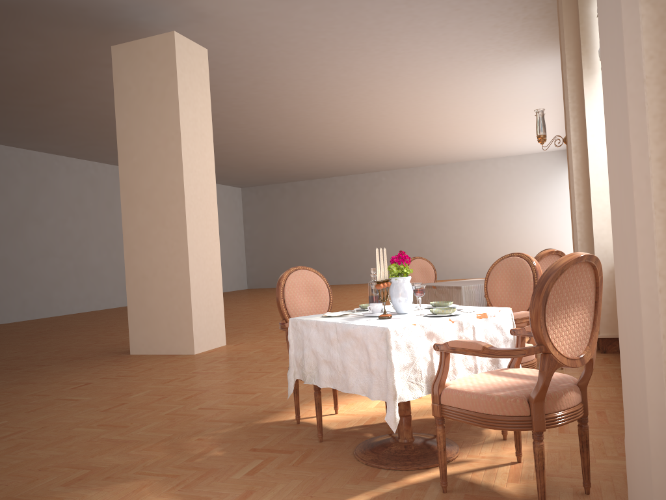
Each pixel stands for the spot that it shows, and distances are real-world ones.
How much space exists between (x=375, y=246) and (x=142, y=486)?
729 inches

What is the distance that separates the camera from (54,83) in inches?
358

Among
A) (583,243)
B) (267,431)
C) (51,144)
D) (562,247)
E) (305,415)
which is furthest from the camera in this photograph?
(562,247)

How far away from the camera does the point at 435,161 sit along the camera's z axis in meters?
19.2

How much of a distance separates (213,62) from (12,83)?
10.6ft

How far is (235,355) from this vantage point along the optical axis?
615 centimetres

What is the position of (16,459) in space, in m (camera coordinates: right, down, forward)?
(-1.69, 1.08, 3.08)

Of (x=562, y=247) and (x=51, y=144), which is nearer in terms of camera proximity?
(x=51, y=144)

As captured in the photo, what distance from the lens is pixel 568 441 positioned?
2813mm

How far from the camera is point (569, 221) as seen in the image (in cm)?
1855

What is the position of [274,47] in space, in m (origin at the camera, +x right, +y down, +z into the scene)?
(-0.83, -2.96, 8.15)

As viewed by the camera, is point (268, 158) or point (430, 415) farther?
point (268, 158)

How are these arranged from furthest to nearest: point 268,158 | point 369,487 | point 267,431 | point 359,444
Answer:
point 268,158
point 267,431
point 359,444
point 369,487

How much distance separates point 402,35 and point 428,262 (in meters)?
3.70

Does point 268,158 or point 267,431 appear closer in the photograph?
point 267,431

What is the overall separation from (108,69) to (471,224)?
13.8 metres

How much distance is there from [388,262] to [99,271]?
32.1 feet

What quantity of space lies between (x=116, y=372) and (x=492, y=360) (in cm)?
413

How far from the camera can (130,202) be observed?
264 inches

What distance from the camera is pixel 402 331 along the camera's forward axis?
2.33 m

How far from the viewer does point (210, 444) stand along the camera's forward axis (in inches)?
123

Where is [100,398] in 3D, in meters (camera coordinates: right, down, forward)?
(-1.80, 1.09, 4.46)

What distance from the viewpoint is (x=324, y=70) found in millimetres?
9299
